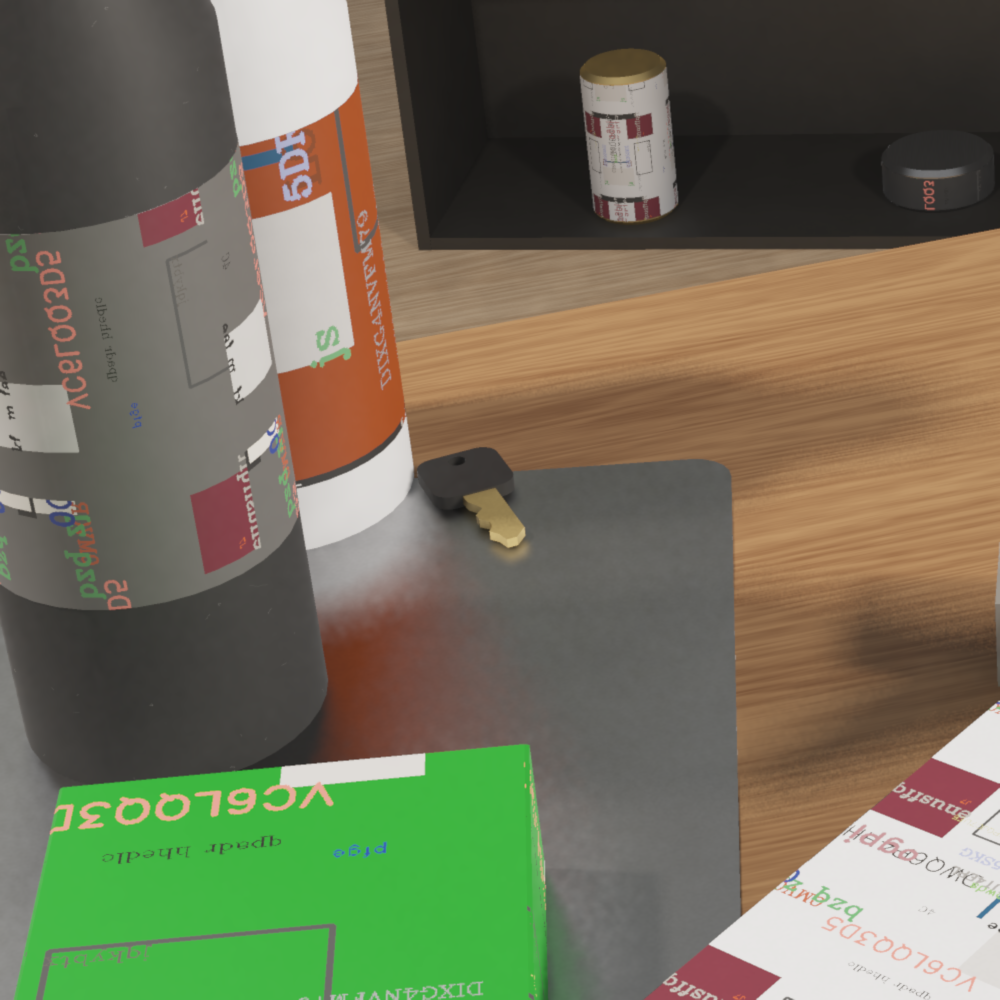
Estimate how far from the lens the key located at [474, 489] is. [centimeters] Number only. 63.5
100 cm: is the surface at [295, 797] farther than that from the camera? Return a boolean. False
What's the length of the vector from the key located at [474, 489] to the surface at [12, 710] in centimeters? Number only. 11.3
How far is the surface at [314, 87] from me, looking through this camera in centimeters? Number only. 58.6
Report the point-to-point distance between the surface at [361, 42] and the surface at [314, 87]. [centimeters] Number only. 216.9
